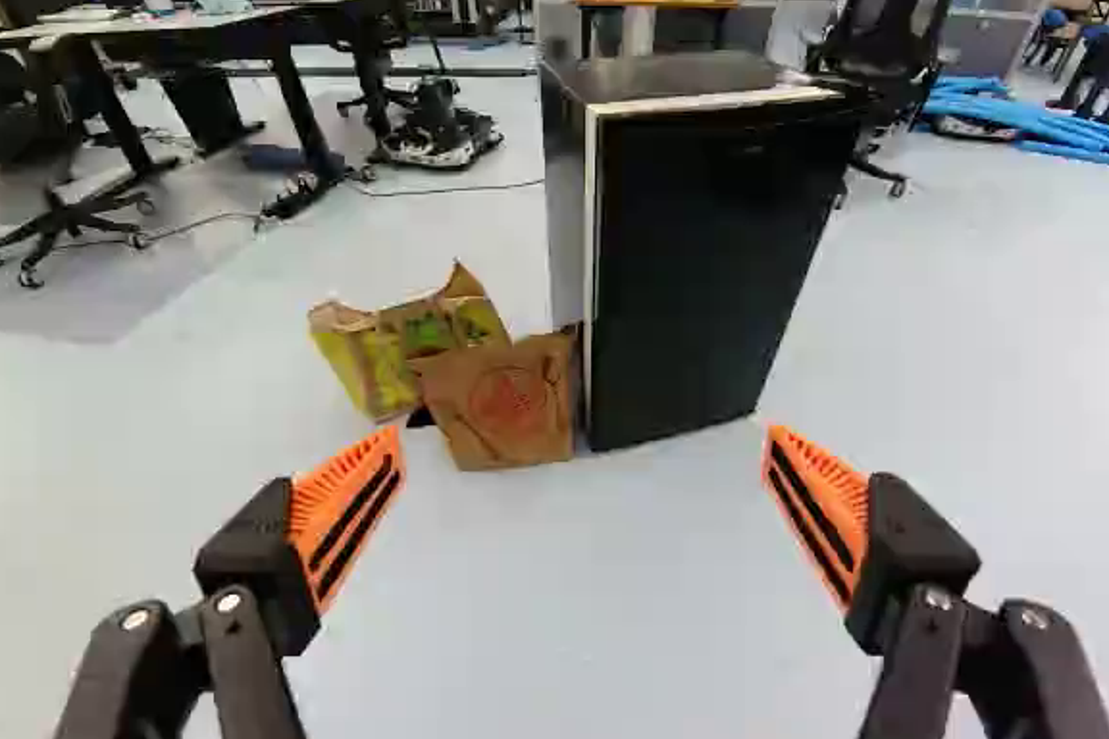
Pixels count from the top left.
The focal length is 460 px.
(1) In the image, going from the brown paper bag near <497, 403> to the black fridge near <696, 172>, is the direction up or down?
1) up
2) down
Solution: 1
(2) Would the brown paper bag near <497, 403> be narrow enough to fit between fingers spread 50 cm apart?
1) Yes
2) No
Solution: 1
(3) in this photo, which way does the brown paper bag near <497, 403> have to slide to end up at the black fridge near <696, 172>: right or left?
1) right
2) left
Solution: 1
